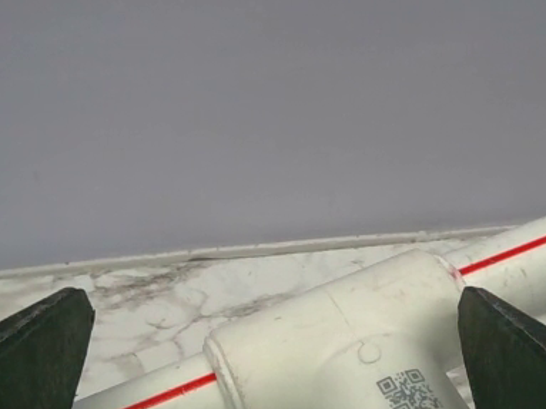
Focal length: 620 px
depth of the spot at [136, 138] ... 61.4 cm
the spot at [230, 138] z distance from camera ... 61.9 cm
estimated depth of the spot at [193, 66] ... 56.3 cm
